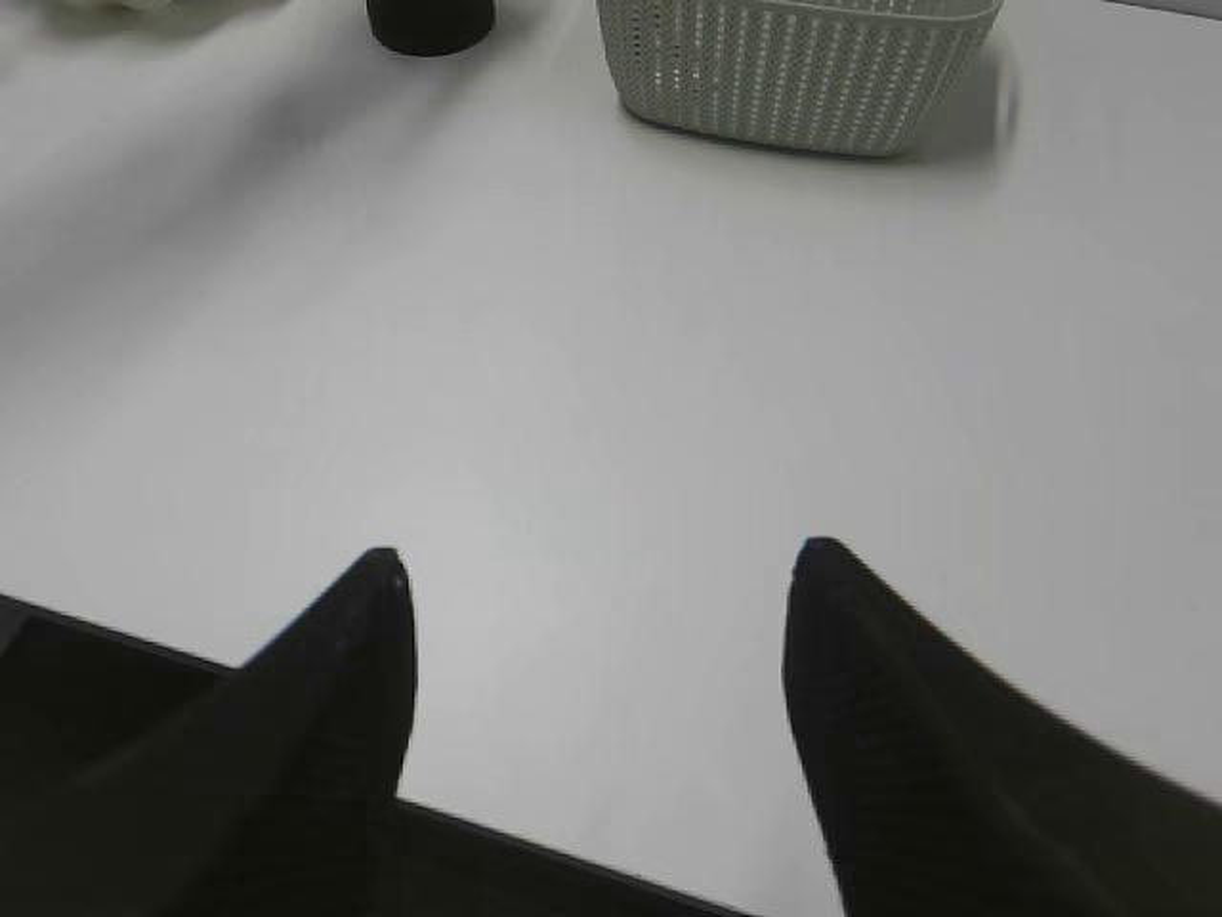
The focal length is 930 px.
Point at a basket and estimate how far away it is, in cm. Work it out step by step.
Pixel: (795, 67)
Edges: (611, 78), (961, 78)
Size in pixels = 961 - 611 = 350 px
True size ~ 17.9 cm
Depth = focal length * true size / size in pixels = 930 * 17.9 / 350 = 47.6 cm
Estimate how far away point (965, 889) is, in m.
0.070
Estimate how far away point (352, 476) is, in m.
0.393
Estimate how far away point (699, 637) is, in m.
0.353
